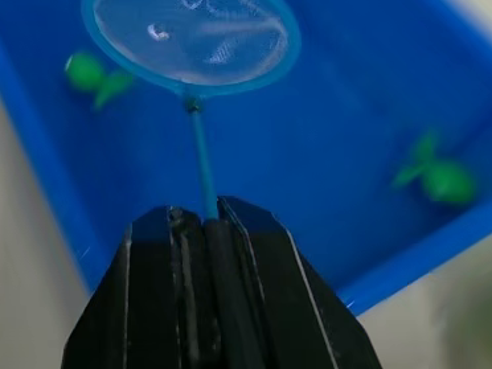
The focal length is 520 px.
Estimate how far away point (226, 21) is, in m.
0.197
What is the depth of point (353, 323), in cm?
6.3
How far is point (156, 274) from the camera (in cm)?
6.7
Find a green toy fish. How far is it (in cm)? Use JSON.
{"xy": [449, 183], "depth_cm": 24.0}
